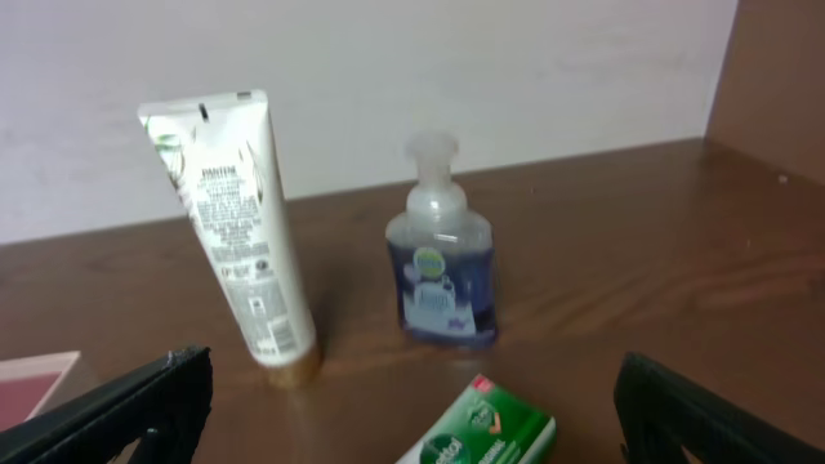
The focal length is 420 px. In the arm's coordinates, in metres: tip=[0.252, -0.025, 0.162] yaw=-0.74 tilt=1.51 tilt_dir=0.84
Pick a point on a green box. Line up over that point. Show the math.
Green box: pixel (484, 437)
Spot straight below the gripper: below the picture
Gap right in the picture ≈ 0.020 m
Gap up in the picture ≈ 0.073 m
Picture right, in the arm's axes = (cos(yaw), sin(yaw)) = (cos(-0.74), sin(-0.74)) = (0.738, -0.674)
Picture up, in the arm's axes = (-sin(yaw), cos(yaw)) = (0.674, 0.738)
Move = gap right × picture right + gap up × picture up = 0.020 × (0.738, -0.674) + 0.073 × (0.674, 0.738) = (0.064, 0.040) m
Goal = tip + move = (0.252, -0.025) + (0.064, 0.040) = (0.316, 0.015) m
Distance to move = √(0.064² + 0.040²) = 0.075 m
Lined up already (within 0.02 m)? 0.075 ≥ 0.02, so no
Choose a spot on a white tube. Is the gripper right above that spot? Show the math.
White tube: pixel (239, 221)
Spot straight below the gripper: below the picture
Gap right in the picture ≈ -0.106 m
Gap up in the picture ≈ 0.155 m
Picture right, in the arm's axes = (cos(yaw), sin(yaw)) = (cos(-0.74), sin(-0.74)) = (0.738, -0.674)
Picture up, in the arm's axes = (-sin(yaw), cos(yaw)) = (0.674, 0.738)
Move = gap right × picture right + gap up × picture up = -0.106 × (0.738, -0.674) + 0.155 × (0.674, 0.738) = (0.026, 0.186) m
Goal = tip + move = (0.252, -0.025) + (0.026, 0.186) = (0.278, 0.161) m
Distance to move = √(0.026² + 0.186²) = 0.188 m
Lined up (within 0.02 m)? 0.188 ≥ 0.02, so no
